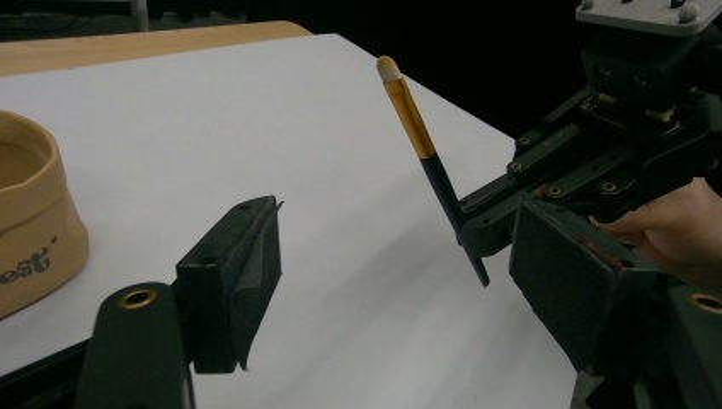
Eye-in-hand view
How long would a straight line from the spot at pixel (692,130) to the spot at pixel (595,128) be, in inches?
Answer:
That's roughly 1.6 inches.
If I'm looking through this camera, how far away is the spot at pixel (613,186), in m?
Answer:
Roughly 0.169 meters.
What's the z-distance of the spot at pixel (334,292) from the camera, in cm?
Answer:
It's 25.4 centimeters away.
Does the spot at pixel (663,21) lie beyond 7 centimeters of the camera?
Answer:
yes
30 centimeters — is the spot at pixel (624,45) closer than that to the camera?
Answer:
yes
